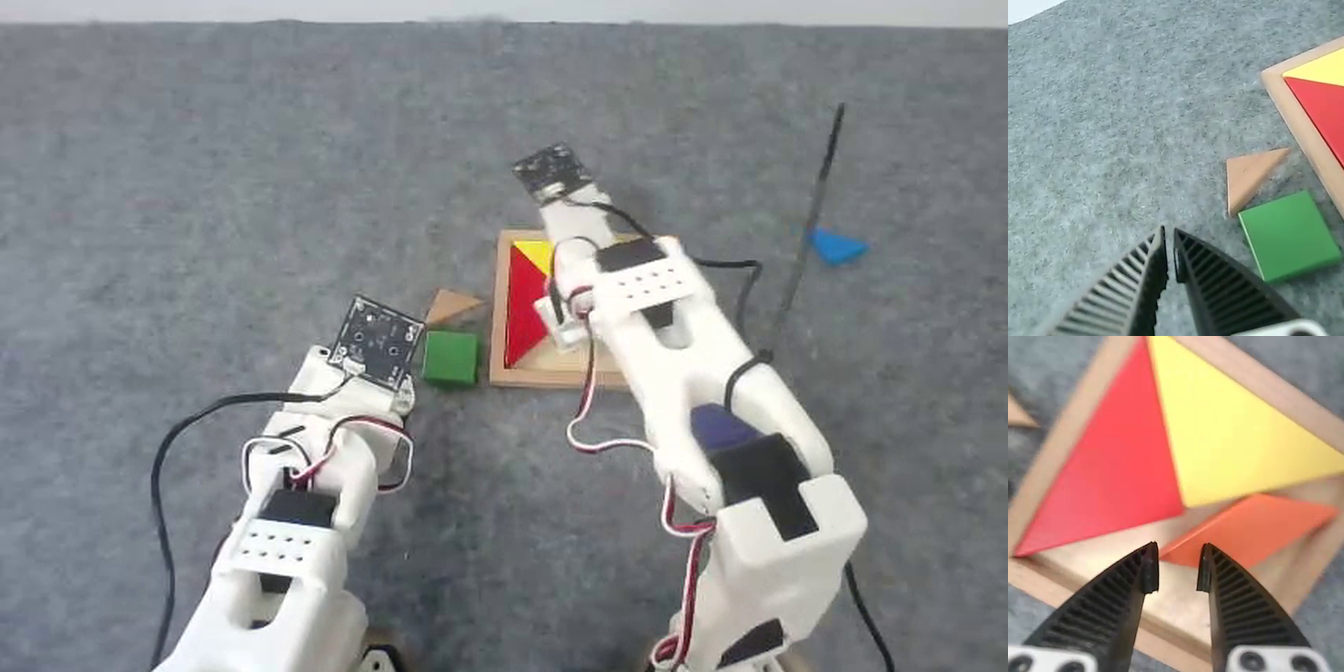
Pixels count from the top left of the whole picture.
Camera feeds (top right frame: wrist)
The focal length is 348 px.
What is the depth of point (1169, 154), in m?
0.200
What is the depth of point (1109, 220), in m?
0.190
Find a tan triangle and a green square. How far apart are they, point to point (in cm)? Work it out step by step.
Tan triangle: at (1248, 173), depth ~ 18.2 cm
Green square: at (1290, 234), depth ~ 15.8 cm
Gap across the image ~ 3.2 cm
Depth gap = 18.2 - 15.8 = 2.4 cm
Total distance = sqrt(gap across the image**2 + depth gap**2) = sqrt(3.2**2 + 2.4**2) = 4.0 cm
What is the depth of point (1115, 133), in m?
0.219
